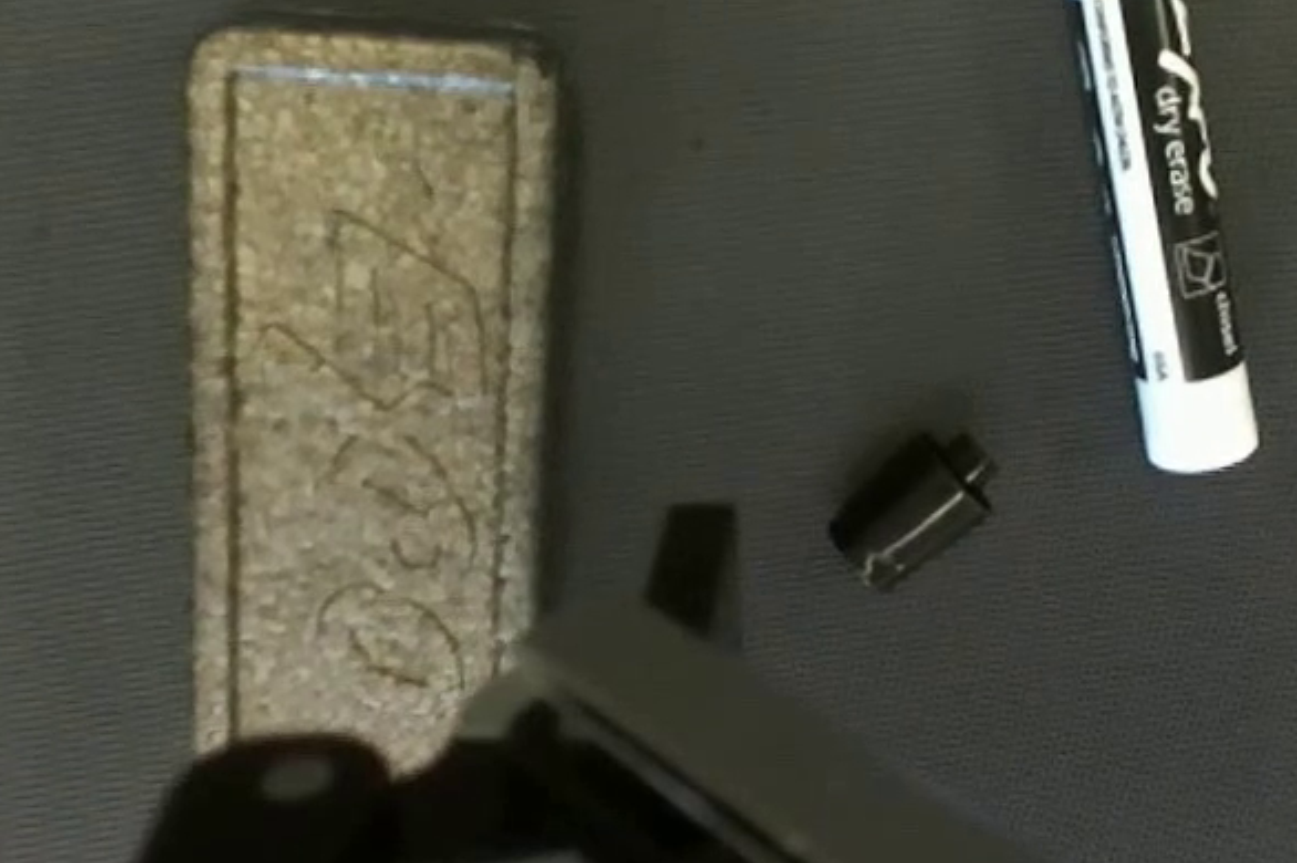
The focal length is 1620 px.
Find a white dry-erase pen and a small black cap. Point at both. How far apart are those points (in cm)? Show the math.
White dry-erase pen: pixel (1154, 125), depth ≈ 26.1 cm
Small black cap: pixel (915, 507), depth ≈ 26.9 cm
Gap across the image ≈ 7.3 cm
Depth gap = 26.9 - 26.1 = 0.8 cm
Distance = √(gap across the image² + depth gap²) = √(7.3² + 0.8²) = 7.3 cm
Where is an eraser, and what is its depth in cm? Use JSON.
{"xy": [379, 372], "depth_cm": 24.1}
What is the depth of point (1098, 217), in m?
0.273
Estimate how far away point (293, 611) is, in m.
0.248
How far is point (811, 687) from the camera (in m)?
0.291
